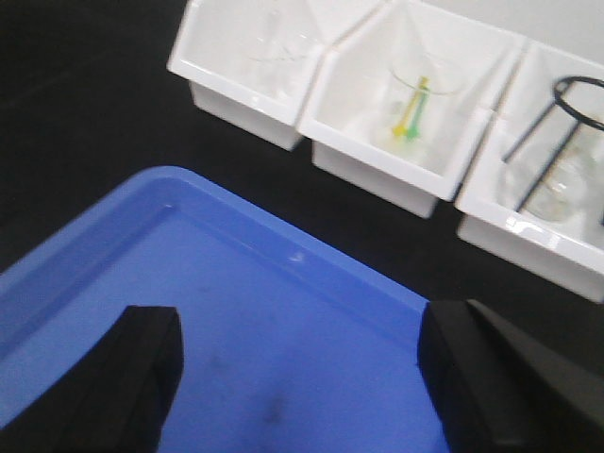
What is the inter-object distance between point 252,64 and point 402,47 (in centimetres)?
18.4

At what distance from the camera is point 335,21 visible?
0.592 m

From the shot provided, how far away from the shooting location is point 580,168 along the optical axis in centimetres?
44.0

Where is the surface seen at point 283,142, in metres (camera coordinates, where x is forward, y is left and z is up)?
(0.504, 0.019, 0.075)

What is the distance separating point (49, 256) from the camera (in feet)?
1.174

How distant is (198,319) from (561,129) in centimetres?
37.3

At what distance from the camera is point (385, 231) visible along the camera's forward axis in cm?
45.9

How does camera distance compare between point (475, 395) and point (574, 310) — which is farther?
point (574, 310)

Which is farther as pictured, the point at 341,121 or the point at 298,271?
the point at 341,121

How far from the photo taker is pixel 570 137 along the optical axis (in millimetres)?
388

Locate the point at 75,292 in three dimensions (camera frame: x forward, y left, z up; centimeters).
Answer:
(37.1, 17.6, -6.3)

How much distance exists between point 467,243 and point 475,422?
0.400 meters

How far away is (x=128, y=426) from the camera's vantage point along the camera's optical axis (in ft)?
0.250

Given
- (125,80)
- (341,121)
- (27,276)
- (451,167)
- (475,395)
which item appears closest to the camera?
(475,395)

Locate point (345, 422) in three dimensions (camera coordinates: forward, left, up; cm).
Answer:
(32.8, -3.1, -14.6)

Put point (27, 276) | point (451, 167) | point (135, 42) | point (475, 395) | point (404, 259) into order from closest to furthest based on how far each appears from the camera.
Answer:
point (475, 395) → point (27, 276) → point (451, 167) → point (404, 259) → point (135, 42)

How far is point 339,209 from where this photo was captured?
47.2 cm

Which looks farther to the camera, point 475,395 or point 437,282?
point 437,282

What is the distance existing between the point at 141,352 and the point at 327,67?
0.394 m

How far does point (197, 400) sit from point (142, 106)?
0.361 m

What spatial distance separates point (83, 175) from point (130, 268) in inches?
5.20

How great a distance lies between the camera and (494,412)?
0.260ft

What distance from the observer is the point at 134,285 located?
15.12 inches
